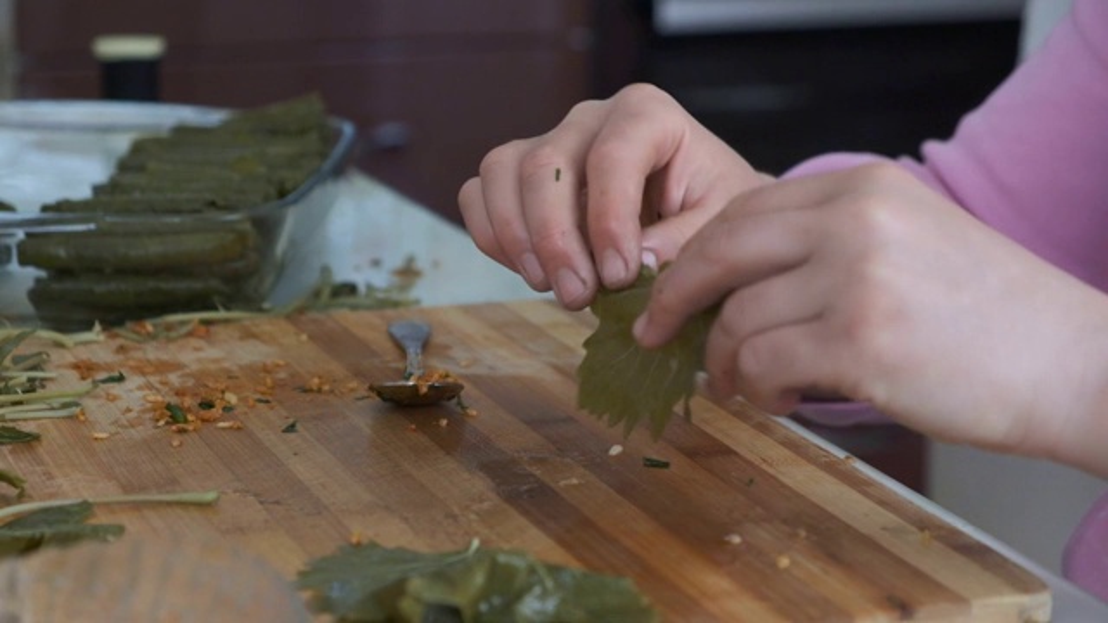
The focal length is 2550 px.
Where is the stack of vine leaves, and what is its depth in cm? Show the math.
Pixel: (180, 220)
Opposite edges: (38, 310), (329, 127)
Apparent size = sqrt((329 - 38)**2 + (310 - 127)**2) = 344 px
Real size ~ 17.0 cm
Distance from the camera = focal length * real size / apparent size = 2550 * 17.0 / 344 = 126.0 cm
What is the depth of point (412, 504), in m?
1.000
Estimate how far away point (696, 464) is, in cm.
105.6
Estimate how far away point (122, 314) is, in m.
1.251
